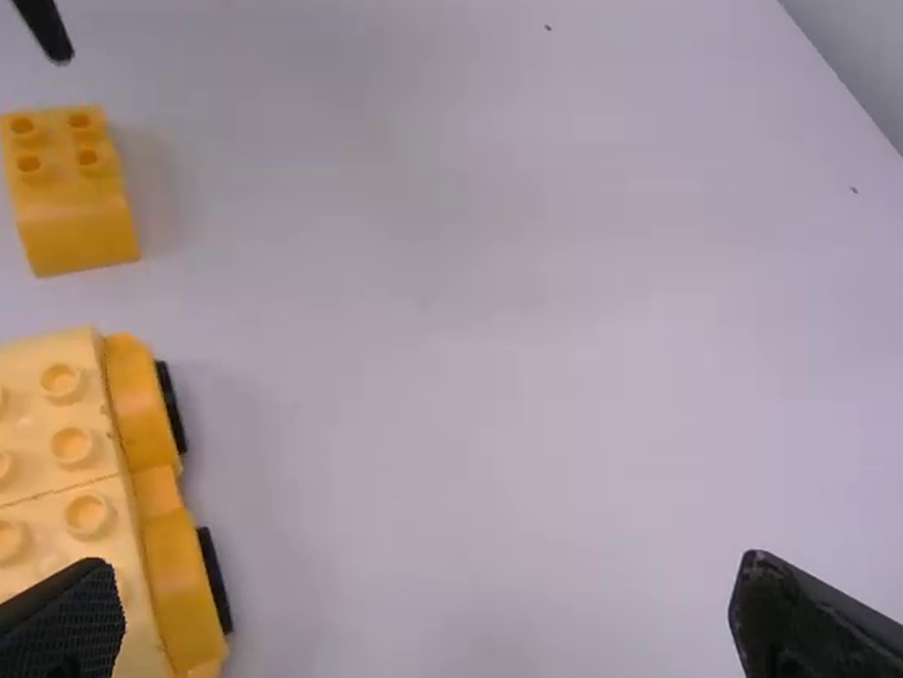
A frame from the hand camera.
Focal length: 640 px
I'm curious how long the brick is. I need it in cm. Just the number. 5.4
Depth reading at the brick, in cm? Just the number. 19.0
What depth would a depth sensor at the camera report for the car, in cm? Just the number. 13.3
